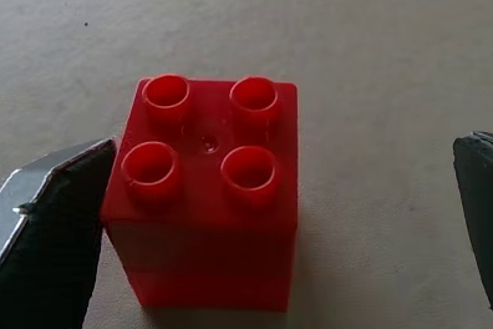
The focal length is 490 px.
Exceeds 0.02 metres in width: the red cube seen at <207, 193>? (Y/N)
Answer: Y.
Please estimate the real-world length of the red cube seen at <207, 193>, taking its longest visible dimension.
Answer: It's 47 millimetres long.
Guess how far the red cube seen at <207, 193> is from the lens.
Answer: 84 millimetres or so.
